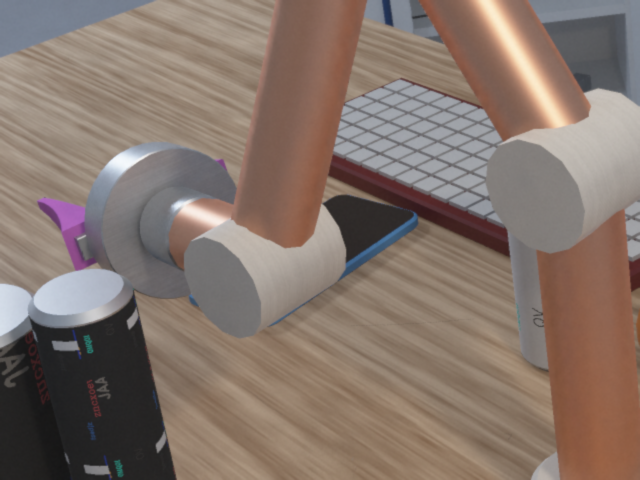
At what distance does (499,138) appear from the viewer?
1219 millimetres

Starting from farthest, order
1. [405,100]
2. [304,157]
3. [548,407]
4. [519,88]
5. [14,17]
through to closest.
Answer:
1. [14,17]
2. [405,100]
3. [548,407]
4. [304,157]
5. [519,88]

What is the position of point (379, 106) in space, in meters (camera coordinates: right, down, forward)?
(0.045, -0.100, 1.301)

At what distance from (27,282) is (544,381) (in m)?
0.38

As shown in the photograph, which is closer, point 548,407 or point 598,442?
point 598,442

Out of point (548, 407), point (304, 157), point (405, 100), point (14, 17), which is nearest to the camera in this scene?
point (304, 157)

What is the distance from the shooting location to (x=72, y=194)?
1284 mm

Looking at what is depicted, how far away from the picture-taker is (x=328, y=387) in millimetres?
996

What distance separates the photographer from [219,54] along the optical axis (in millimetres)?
1495

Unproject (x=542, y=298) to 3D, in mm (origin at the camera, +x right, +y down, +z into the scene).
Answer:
(100, 26, 776)

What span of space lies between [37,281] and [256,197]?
0.41 m

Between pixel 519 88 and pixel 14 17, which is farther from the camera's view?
pixel 14 17

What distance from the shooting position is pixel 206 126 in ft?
4.46

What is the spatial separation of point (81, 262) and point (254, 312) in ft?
0.56

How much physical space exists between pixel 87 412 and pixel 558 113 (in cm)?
28.7

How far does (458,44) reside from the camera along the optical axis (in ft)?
2.42

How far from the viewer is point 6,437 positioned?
2.942 ft

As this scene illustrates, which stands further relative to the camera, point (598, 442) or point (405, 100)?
point (405, 100)

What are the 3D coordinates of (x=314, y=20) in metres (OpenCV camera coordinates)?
(-0.002, -0.096, 0.762)

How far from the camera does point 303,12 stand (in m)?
0.76

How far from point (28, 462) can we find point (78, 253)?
0.12 metres

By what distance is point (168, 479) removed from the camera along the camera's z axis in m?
0.90

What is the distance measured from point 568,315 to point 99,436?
250 millimetres
